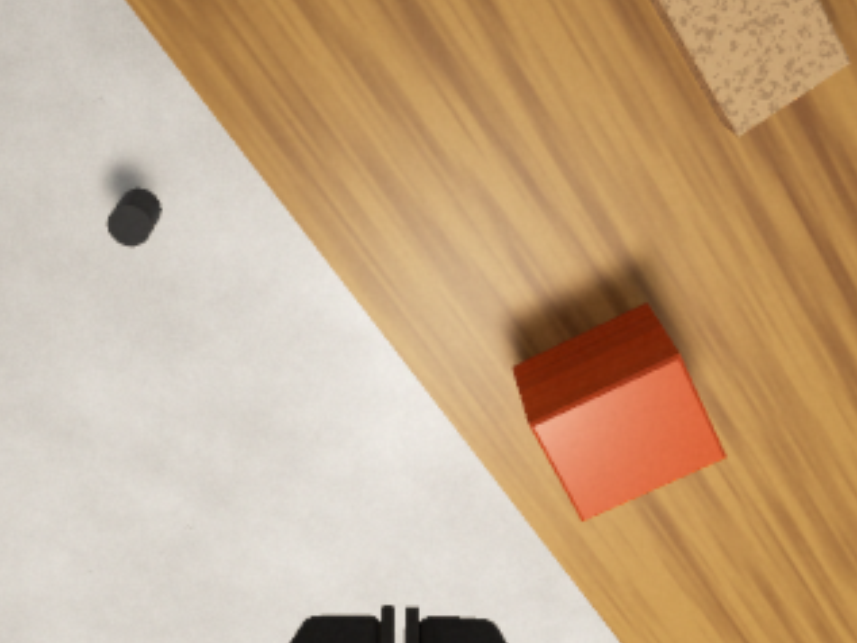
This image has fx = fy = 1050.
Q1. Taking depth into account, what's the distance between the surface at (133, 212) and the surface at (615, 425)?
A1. 0.169 meters

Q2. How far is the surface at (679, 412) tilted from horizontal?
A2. 0°

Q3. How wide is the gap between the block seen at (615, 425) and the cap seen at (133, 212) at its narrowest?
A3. 0.134 meters

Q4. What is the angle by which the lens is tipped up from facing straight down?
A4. 24°

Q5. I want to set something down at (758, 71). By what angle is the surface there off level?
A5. 0°

